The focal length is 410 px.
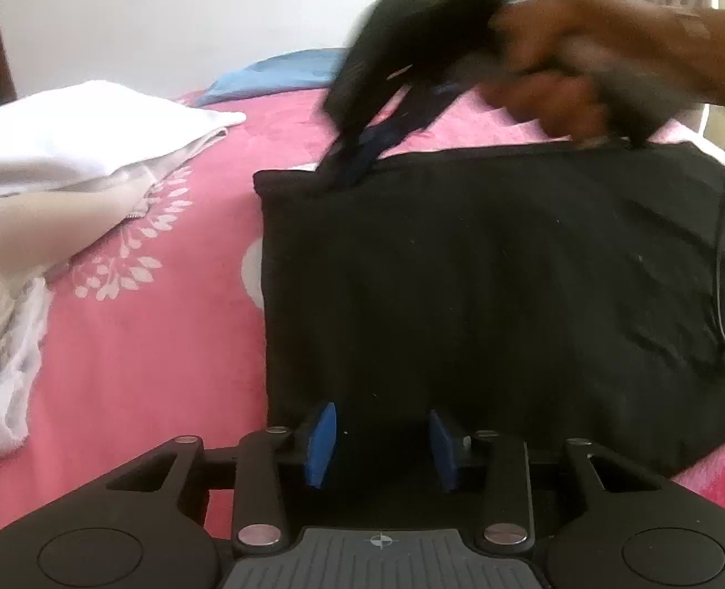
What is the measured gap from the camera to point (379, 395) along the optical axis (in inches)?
6.64

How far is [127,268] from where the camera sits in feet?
0.871

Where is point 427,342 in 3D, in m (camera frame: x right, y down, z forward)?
(0.030, 0.022, 0.189)

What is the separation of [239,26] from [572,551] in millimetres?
1629

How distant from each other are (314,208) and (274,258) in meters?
0.049

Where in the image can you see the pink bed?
(159,352)

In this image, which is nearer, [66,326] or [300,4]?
[66,326]

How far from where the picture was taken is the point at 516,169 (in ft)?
1.013

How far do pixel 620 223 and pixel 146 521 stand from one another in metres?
0.306

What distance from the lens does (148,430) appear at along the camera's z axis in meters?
0.166

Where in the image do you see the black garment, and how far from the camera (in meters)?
(520, 297), 0.208 meters

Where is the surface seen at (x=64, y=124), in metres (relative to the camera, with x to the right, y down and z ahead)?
(-0.244, -0.140, 0.249)

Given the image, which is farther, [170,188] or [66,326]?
[170,188]

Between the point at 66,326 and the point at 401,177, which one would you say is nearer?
the point at 66,326

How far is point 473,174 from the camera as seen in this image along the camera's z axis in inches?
11.95

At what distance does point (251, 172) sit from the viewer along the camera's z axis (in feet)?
1.173

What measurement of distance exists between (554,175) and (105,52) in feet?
5.525

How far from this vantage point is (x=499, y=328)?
0.193 meters

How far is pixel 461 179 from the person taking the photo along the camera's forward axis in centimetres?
29.9
